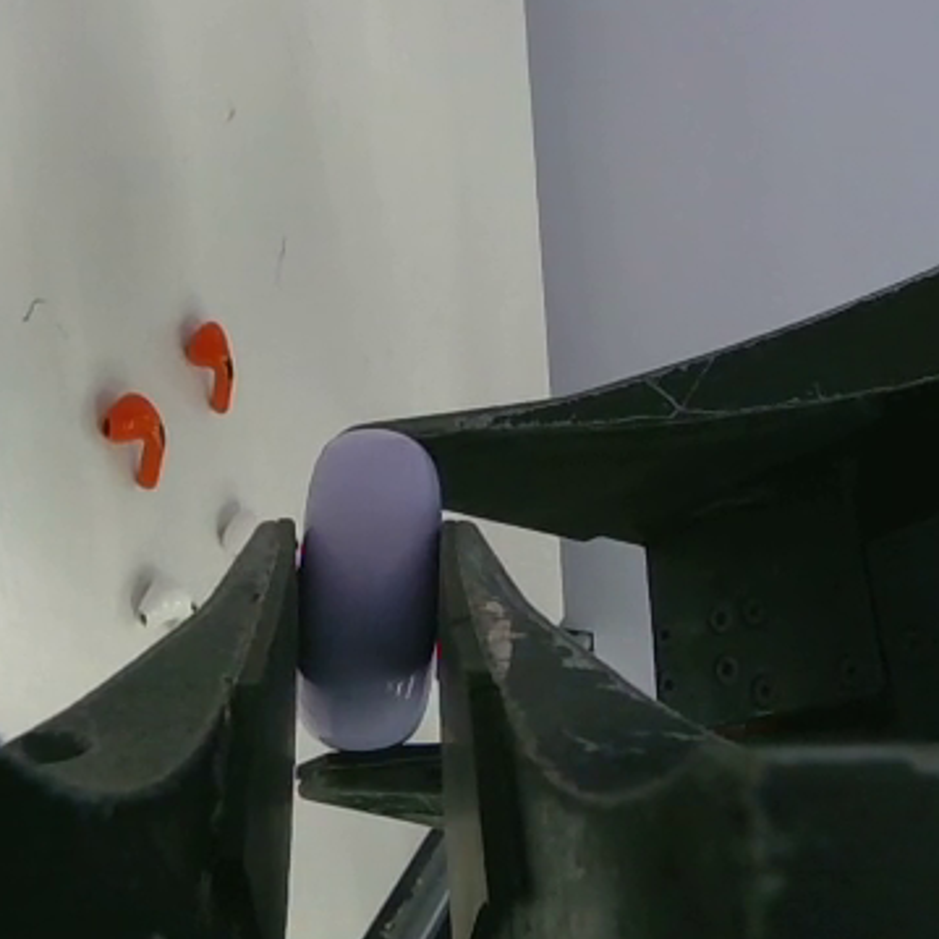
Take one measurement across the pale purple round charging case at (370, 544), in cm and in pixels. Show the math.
Physical size ≈ 4.6 cm
Endpoints: (359, 749), (377, 428)
Apparent size = √((377 − 359)² + (749 − 428)²) = 322 px
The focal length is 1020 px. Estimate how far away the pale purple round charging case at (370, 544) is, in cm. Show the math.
Distance = focal length × physical size ÷ apparent size = 1020 × 4.6 ÷ 322 = 14.6 cm
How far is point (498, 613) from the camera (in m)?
0.104
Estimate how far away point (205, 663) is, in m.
0.091
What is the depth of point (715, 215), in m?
0.734
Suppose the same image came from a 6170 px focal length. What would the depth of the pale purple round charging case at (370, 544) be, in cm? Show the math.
Distance = focal length × physical size ÷ apparent size = 6170 × 4.6 ÷ 322 = 88.1 cm
